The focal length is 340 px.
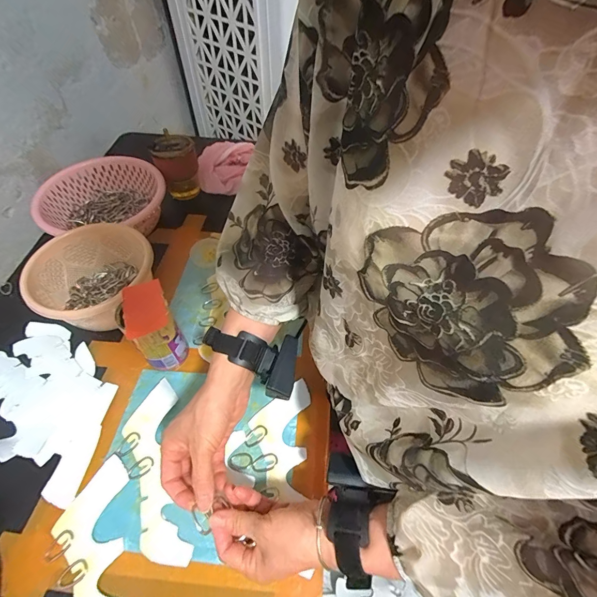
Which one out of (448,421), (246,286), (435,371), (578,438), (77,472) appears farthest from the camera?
(77,472)

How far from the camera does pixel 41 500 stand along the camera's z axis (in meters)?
0.407

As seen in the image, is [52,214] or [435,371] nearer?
[435,371]

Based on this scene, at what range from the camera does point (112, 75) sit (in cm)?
81.3

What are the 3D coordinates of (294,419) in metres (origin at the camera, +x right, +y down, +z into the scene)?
(-0.005, 0.171, 0.472)

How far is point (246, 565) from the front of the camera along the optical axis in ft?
1.054

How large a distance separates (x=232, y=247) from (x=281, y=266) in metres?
0.062

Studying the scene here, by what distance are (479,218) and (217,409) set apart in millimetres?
290

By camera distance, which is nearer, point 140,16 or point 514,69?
point 514,69

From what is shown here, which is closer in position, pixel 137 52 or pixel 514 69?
pixel 514 69

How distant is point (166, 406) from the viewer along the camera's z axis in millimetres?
471

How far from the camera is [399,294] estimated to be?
0.665ft

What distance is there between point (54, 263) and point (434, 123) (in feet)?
1.903

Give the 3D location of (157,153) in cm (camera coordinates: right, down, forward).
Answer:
(-26.5, -27.5, 63.6)

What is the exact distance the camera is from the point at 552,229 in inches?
5.37

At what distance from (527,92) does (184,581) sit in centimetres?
51.1

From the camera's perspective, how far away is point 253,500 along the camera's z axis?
1.174 feet

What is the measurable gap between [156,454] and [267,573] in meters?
0.212

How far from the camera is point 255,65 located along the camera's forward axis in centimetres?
87.3

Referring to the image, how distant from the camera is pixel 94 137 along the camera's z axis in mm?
776

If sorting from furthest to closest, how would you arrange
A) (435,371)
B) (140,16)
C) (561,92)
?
(140,16) > (435,371) > (561,92)

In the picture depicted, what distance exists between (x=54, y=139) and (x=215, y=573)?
787mm

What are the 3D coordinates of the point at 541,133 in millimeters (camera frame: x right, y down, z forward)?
(103, -70, 140)
